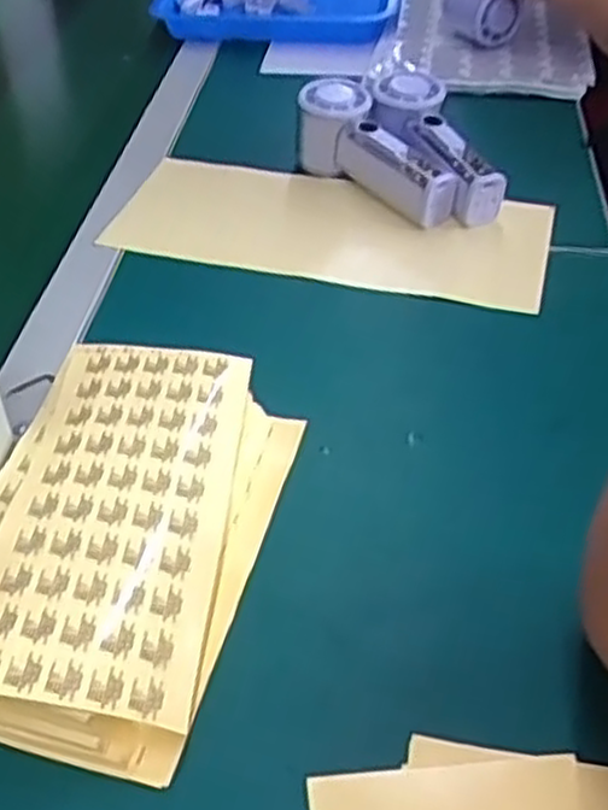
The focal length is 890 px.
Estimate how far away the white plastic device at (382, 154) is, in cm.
68.7
